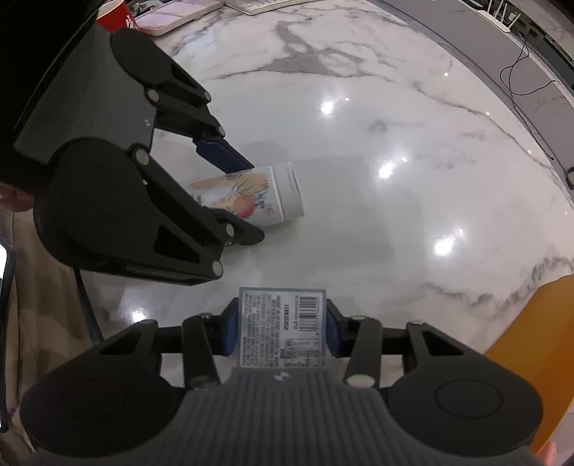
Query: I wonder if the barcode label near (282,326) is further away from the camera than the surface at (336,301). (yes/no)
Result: No.
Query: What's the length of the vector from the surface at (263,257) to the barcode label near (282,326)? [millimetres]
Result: 74 millimetres.
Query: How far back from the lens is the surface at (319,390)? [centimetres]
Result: 5.2 centimetres.
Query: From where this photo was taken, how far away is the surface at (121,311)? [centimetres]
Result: 17.0 centimetres.
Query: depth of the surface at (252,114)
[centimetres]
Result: 22.8 centimetres.
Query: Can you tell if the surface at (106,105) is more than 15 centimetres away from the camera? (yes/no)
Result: No.
